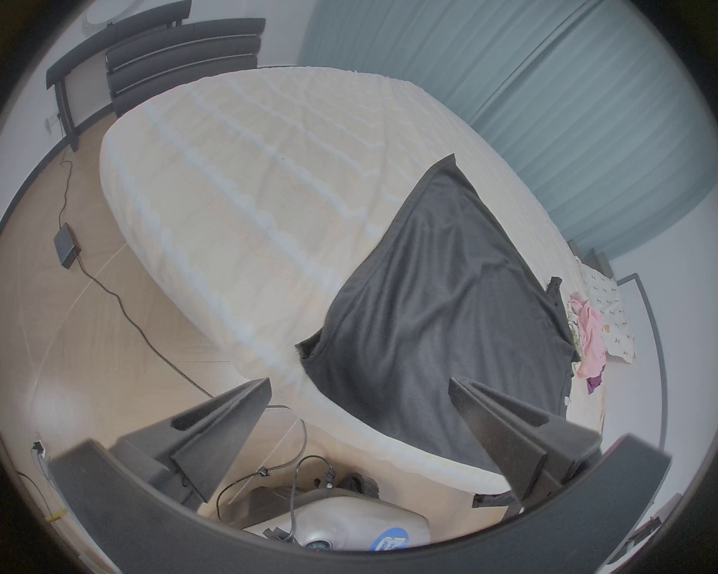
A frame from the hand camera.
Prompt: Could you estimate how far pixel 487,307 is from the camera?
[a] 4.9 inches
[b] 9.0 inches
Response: b

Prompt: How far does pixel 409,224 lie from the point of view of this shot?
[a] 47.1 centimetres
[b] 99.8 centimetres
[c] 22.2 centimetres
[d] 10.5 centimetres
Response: c

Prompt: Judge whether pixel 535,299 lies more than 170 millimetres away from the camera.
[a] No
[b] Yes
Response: b

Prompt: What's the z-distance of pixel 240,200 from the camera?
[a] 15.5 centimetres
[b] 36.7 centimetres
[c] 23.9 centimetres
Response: a

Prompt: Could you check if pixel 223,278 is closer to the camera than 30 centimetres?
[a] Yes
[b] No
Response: a

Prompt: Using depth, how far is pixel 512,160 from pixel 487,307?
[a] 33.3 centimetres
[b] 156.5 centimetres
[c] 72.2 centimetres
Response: b

